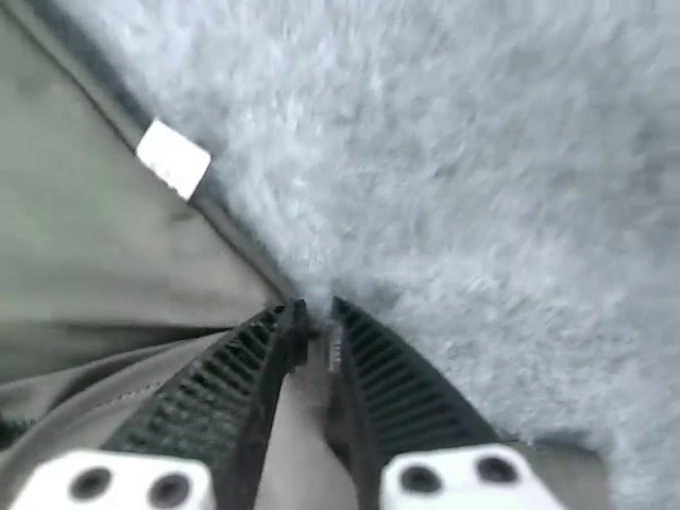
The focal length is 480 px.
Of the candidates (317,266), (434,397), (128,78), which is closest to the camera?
(434,397)

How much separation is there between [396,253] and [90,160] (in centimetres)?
8.2

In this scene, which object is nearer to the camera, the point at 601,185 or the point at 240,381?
the point at 240,381

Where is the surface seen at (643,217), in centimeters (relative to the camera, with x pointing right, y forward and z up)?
(7.9, 12.4, 0.8)

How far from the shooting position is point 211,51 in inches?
4.36

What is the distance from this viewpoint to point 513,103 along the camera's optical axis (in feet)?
0.370

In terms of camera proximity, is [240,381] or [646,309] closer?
[240,381]

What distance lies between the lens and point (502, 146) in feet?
0.385

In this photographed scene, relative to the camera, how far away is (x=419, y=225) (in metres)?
0.128

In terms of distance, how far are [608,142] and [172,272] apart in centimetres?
11.5

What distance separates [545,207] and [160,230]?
100mm

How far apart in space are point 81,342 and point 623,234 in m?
0.150

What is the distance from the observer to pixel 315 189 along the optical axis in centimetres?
12.5

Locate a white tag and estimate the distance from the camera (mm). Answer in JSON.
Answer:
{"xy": [172, 159], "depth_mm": 121}

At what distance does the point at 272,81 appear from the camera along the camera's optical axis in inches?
4.45

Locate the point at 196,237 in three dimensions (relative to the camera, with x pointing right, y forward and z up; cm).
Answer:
(-3.7, 12.8, 0.3)

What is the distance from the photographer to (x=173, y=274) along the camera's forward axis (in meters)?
0.131

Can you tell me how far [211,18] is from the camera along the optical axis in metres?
0.108
